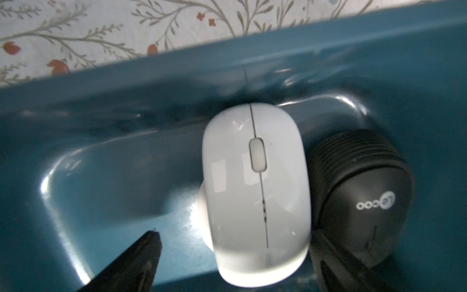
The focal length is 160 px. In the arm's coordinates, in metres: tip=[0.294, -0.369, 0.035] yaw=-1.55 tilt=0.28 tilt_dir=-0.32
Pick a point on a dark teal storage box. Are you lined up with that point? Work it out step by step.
Dark teal storage box: at (101, 131)
Going straight down, the gripper lands at: (230, 215)
Error right in the image ≈ -0.075 m
Error up in the image ≈ 0.058 m
Image right, in the arm's axes = (cos(yaw), sin(yaw)) = (cos(-1.55), sin(-1.55)) = (0.021, -1.000)
Image up, in the arm's axes = (-sin(yaw), cos(yaw)) = (1.000, 0.021)
Move = error right × image right + error up × image up = -0.075 × (0.021, -1.000) + 0.058 × (1.000, 0.021) = (0.056, 0.076) m
New position = tip + move = (0.294, -0.369) + (0.056, 0.076) = (0.350, -0.293) m
Length of the move = √(0.056² + 0.076²) = 0.094 m
Lined up (within 0.02 m)? 0.094 ≥ 0.02, so no
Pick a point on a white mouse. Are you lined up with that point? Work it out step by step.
White mouse: at (250, 124)
Going straight down, the gripper lands at: (230, 215)
Error right in the image ≈ 0.008 m
Error up in the image ≈ 0.063 m
Image right, in the arm's axes = (cos(yaw), sin(yaw)) = (cos(-1.55), sin(-1.55)) = (0.021, -1.000)
Image up, in the arm's axes = (-sin(yaw), cos(yaw)) = (1.000, 0.021)
Move = error right × image right + error up × image up = 0.008 × (0.021, -1.000) + 0.063 × (1.000, 0.021) = (0.063, -0.007) m
New position = tip + move = (0.294, -0.369) + (0.063, -0.007) = (0.357, -0.376) m
Length of the move = √(0.063² + (-0.007)²) = 0.063 m
Lined up (within 0.02 m)? 0.063 ≥ 0.02, so no
